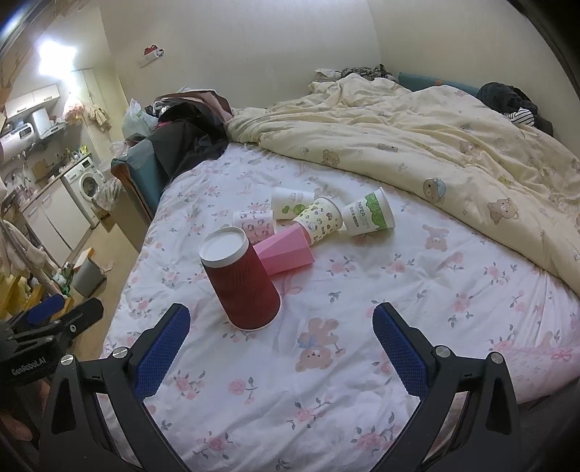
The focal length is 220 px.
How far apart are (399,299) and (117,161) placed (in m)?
0.748

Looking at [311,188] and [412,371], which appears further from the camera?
[311,188]

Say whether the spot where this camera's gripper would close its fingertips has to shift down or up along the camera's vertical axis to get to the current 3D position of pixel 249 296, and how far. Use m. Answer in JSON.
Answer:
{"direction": "down", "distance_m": 0.030}

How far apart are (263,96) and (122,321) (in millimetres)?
1638

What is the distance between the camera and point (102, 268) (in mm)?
1350

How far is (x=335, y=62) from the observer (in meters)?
1.236

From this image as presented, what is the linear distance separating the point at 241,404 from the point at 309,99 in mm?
1403

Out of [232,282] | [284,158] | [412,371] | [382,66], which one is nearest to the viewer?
[412,371]

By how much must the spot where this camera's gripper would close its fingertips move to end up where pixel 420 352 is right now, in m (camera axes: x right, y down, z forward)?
(0.051, 0.005, -0.065)

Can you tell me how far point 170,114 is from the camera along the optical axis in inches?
39.44

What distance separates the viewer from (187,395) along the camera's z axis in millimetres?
220

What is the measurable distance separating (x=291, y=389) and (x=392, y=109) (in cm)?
97.2

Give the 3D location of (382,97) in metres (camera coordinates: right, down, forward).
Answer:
(0.491, -0.695, 0.830)

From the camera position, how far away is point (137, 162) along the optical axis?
1.815 feet

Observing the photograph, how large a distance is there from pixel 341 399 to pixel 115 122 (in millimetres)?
3740

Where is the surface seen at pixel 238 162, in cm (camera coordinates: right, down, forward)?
(-14.8, -27.4, 73.9)

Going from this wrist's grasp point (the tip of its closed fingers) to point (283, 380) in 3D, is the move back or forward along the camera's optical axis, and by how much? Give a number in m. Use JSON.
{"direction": "forward", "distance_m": 0.095}

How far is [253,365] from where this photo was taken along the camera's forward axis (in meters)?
0.249

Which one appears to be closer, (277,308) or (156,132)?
(277,308)

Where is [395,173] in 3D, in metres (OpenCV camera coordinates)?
(0.242, -0.144, 0.413)

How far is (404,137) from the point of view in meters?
0.502

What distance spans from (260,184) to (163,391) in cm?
53.7

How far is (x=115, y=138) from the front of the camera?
231.8 centimetres

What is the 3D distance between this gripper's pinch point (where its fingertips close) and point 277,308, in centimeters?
18.4

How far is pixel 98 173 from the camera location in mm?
2106

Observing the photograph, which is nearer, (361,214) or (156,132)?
(361,214)

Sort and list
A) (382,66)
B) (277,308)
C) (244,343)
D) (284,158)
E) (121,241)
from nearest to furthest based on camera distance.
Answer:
(244,343) < (277,308) < (284,158) < (382,66) < (121,241)
